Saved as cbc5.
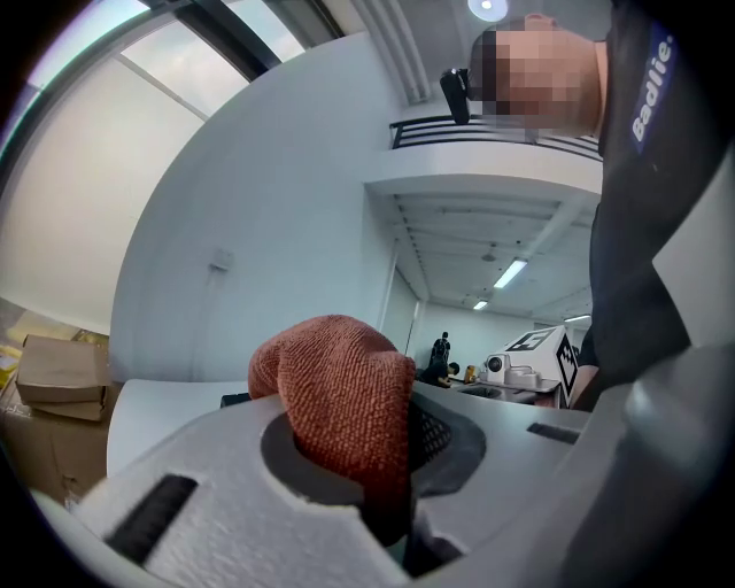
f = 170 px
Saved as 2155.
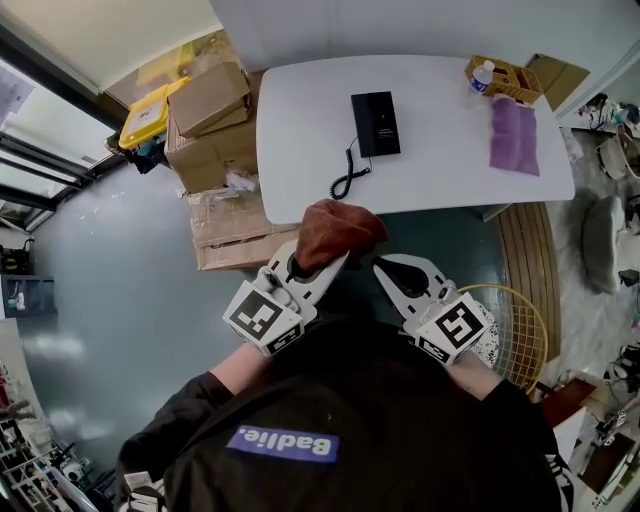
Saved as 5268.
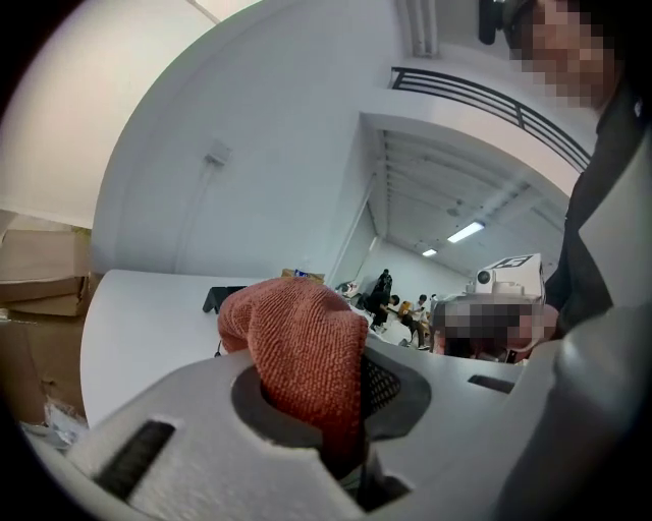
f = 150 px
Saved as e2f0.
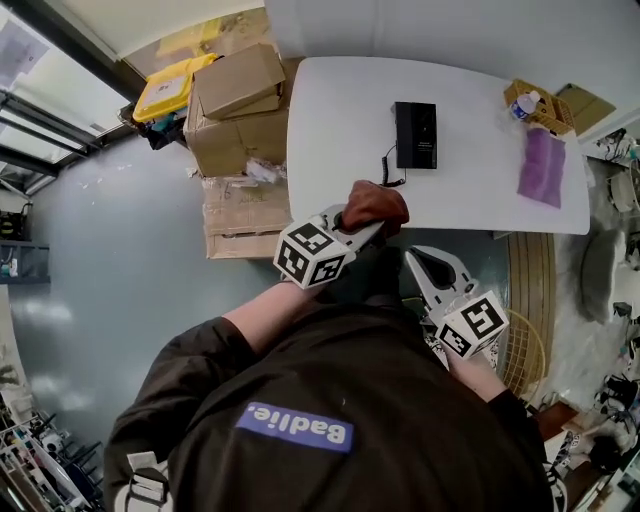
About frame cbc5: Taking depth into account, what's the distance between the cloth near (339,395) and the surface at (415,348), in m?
Approximately 5.29 m.
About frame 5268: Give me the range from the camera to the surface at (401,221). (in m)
Estimated at 3.62 m.
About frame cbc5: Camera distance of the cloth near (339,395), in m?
Maybe 0.07 m.
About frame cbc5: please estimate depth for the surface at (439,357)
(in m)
Estimated at 4.17 m.
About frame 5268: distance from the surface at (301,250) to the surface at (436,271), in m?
Close to 5.18 m.
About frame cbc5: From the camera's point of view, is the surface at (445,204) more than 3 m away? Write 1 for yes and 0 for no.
0
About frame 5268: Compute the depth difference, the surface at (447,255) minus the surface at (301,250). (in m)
Roughly 2.72 m farther from the camera.
